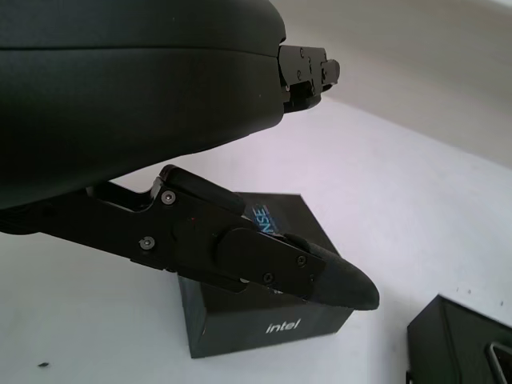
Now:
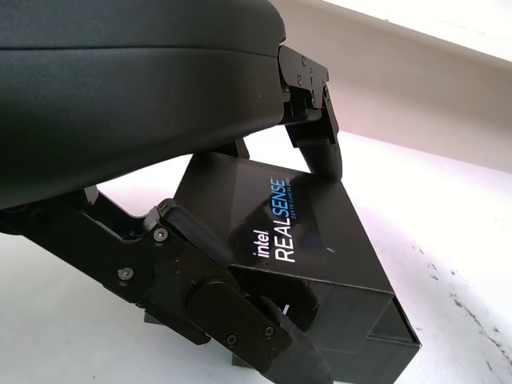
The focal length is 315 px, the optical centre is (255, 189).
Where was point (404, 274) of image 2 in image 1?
out of view
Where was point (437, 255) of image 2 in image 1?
out of view
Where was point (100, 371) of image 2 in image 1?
out of view
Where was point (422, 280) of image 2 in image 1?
out of view
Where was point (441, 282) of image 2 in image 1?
out of view
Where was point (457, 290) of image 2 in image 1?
out of view
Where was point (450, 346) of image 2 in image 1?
out of view
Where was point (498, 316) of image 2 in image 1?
out of view
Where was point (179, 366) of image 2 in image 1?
out of view
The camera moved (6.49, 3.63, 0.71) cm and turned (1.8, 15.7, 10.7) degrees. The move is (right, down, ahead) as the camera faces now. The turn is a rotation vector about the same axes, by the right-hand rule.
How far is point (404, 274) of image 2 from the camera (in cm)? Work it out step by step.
Match in image 1: out of view, so can't triangulate
Estimated depth ≈ 26.7 cm
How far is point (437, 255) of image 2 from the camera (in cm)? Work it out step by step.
Match in image 1: out of view, so can't triangulate
Estimated depth ≈ 31.1 cm
